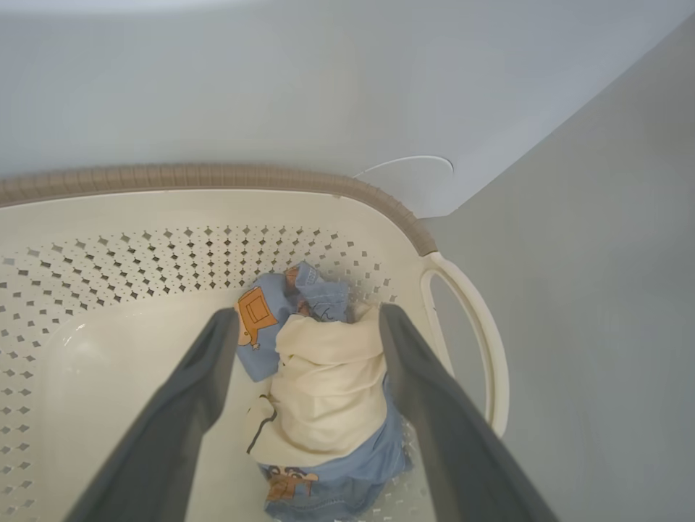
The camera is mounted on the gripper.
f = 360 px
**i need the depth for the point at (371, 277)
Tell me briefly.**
The distance between the lens and the point at (371, 277) is 241 mm.

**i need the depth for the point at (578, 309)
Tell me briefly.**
The distance between the lens and the point at (578, 309) is 444 mm.

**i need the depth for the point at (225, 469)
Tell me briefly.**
The distance between the lens and the point at (225, 469) is 259 mm.

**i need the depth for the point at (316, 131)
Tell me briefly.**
The distance between the lens and the point at (316, 131) is 172 mm.

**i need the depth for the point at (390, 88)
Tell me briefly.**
The distance between the lens and the point at (390, 88) is 159 mm.

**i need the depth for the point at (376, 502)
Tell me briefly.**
The distance between the lens and the point at (376, 502) is 238 mm.

